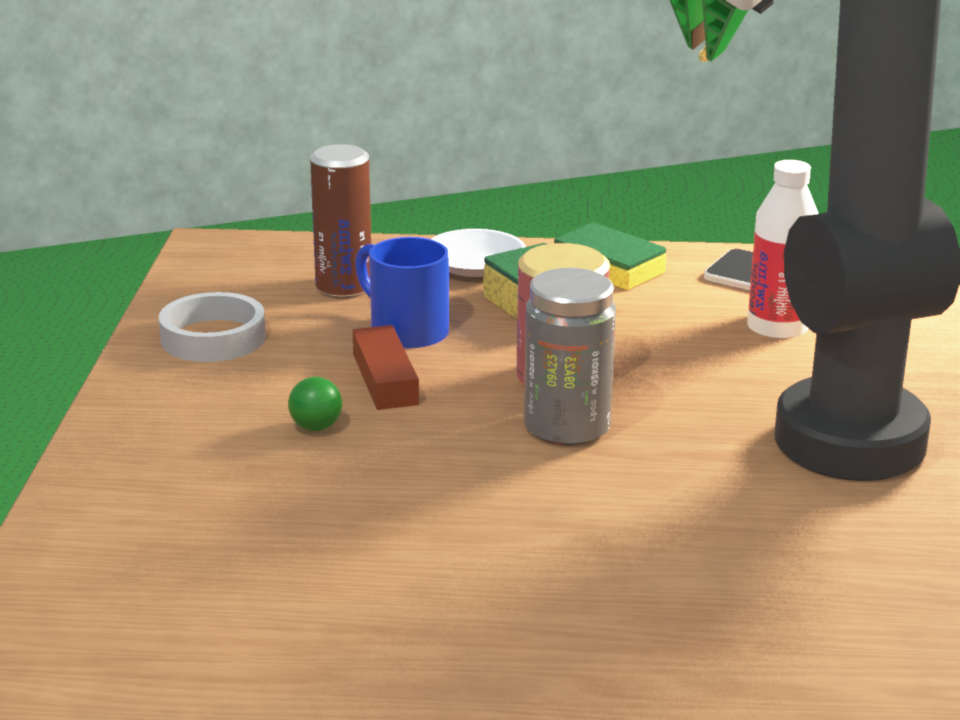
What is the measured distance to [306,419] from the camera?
1318mm

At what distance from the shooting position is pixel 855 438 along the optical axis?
1262 mm

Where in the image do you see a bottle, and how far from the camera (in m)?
(769, 251), 1.464 m

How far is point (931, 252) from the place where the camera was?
1221 mm

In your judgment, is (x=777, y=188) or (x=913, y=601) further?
(x=777, y=188)

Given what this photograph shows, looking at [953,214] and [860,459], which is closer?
[860,459]

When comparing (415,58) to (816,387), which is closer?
(816,387)

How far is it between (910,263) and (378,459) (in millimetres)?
422

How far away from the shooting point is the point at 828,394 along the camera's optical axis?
1.279m

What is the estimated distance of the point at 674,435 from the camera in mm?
1337

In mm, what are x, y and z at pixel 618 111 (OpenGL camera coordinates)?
(348, 625, -4256)

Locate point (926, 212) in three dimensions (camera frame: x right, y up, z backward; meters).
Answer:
(0.326, 0.108, -1.236)

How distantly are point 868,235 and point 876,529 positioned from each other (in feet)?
0.692

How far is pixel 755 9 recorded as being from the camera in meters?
1.350

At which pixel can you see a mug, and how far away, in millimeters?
[408,288], 1447 millimeters

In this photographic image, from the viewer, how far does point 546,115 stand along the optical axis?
13.745 ft

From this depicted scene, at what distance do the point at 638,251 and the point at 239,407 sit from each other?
0.434 metres

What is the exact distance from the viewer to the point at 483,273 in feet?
5.204

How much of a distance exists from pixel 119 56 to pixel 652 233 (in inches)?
50.35
